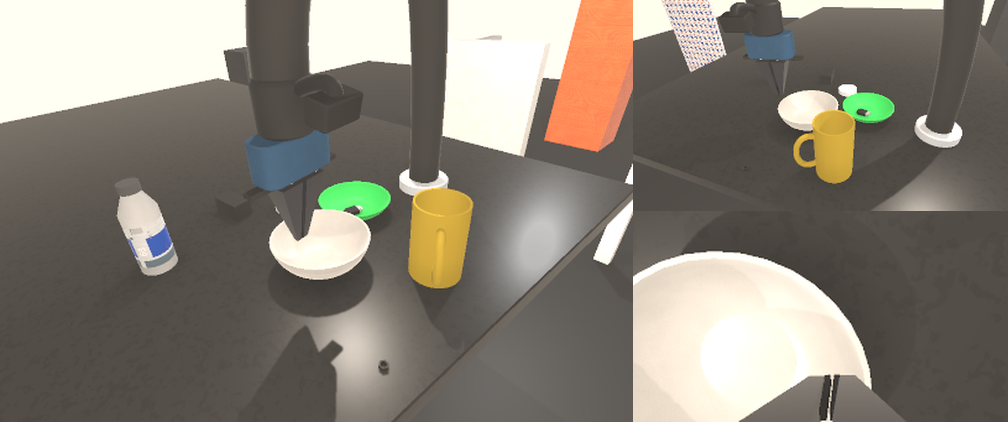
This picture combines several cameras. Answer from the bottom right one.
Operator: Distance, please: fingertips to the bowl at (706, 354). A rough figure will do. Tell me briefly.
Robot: 5 in from the fingertips.
